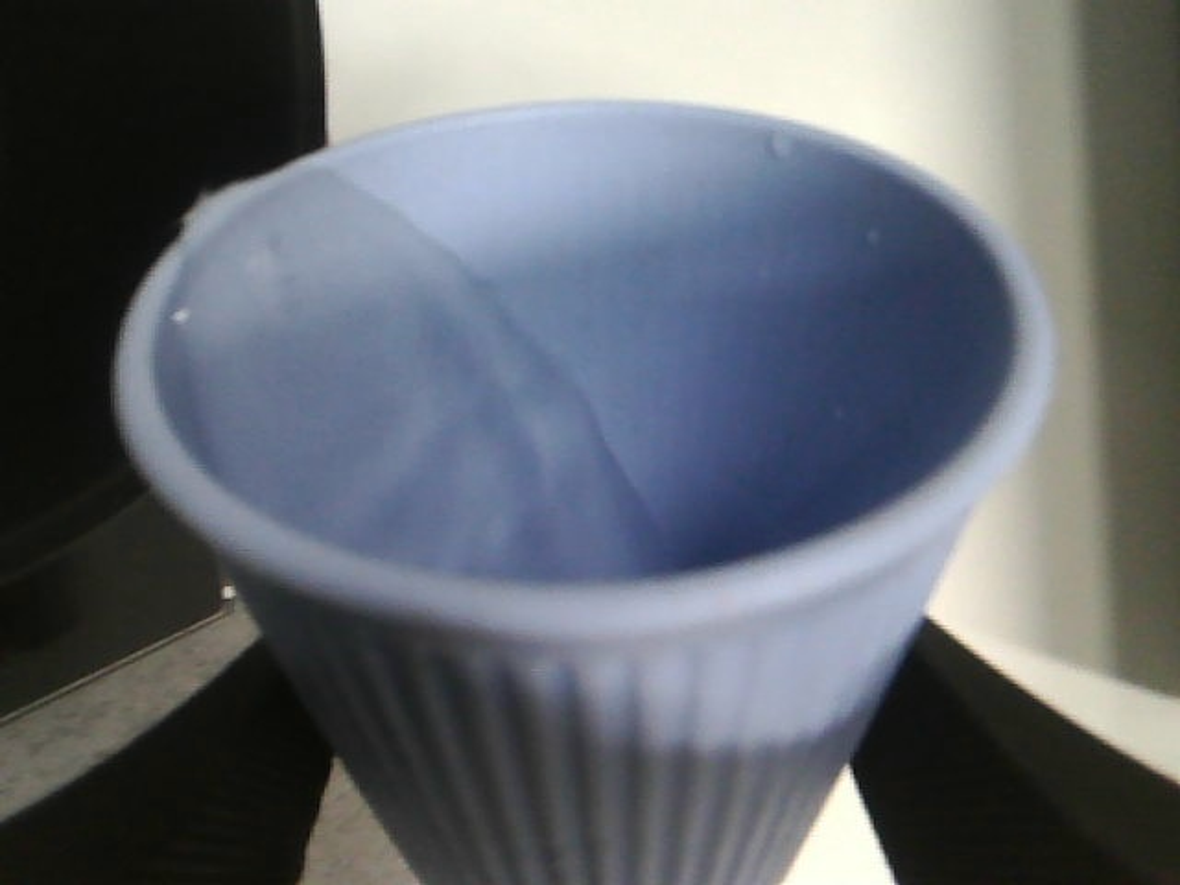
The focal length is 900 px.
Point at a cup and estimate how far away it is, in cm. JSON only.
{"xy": [801, 340], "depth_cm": 12.4}
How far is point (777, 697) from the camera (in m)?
0.072
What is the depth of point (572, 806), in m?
0.078
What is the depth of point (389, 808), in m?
0.091
